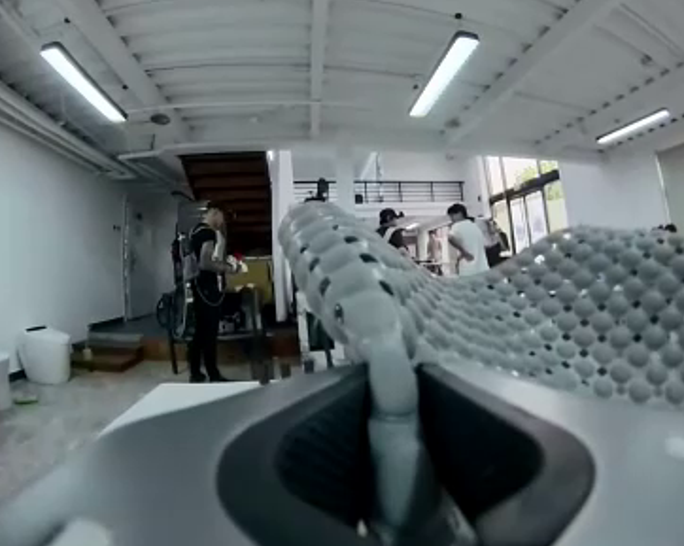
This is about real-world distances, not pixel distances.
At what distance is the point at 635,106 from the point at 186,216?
5.799m

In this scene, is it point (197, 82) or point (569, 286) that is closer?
point (569, 286)

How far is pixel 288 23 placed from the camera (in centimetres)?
161.6

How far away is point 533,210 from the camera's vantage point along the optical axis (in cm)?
421.8

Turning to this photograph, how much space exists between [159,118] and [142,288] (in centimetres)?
334.0

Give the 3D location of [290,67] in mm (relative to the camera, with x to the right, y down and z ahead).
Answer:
(-533, -1801, 2145)

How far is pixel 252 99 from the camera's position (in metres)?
2.649

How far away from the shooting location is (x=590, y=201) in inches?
146.45

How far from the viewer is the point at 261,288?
3.437m

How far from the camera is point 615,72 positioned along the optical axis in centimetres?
164.5

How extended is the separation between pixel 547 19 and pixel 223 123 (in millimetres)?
3549

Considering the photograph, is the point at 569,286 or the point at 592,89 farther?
the point at 592,89

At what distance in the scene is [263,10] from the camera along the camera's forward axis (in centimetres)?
147.5

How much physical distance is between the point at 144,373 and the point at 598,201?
7007 mm

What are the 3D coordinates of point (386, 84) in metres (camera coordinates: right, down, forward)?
(0.395, -1.886, 2.427)

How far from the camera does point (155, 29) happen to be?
1.508m

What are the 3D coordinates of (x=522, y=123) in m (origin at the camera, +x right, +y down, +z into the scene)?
(2.461, -2.016, 3.056)

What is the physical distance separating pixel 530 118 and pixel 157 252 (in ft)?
20.599

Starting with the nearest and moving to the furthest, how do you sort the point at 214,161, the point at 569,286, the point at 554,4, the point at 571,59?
the point at 569,286
the point at 554,4
the point at 571,59
the point at 214,161

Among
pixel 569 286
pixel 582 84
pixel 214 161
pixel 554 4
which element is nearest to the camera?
pixel 569 286

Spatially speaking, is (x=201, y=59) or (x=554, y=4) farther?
(x=201, y=59)

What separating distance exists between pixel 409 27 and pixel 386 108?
1263mm

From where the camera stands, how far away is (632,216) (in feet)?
10.330
